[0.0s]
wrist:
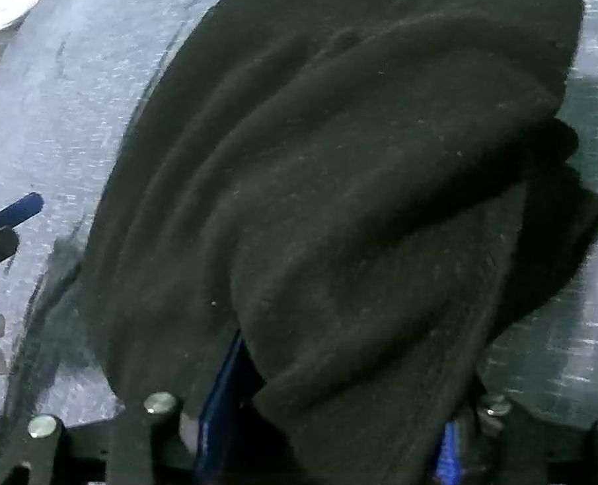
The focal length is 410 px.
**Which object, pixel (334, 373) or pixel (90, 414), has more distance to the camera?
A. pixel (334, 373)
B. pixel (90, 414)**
B

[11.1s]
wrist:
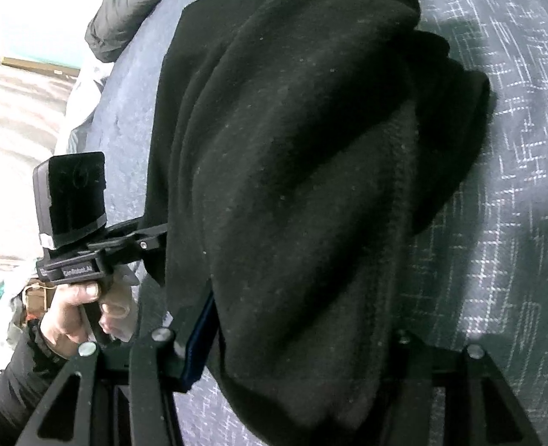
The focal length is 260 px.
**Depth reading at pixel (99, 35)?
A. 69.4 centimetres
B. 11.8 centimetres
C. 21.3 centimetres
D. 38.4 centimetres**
A

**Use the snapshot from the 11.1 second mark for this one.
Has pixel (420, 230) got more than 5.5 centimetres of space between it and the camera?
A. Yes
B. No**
A

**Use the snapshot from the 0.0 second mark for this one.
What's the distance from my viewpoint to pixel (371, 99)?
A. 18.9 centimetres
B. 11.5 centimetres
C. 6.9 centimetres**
B

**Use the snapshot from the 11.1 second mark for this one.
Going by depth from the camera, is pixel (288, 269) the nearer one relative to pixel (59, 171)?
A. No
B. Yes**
B

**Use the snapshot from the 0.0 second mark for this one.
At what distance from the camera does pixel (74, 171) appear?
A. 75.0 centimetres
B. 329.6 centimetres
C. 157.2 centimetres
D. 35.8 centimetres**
D

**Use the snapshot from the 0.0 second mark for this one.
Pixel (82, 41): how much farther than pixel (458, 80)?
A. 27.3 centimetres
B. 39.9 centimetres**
B

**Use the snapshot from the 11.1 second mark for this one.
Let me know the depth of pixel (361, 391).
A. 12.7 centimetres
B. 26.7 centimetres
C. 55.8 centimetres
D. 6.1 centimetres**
D

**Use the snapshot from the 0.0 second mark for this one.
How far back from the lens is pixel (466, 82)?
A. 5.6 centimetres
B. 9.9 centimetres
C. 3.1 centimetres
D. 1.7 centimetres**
B

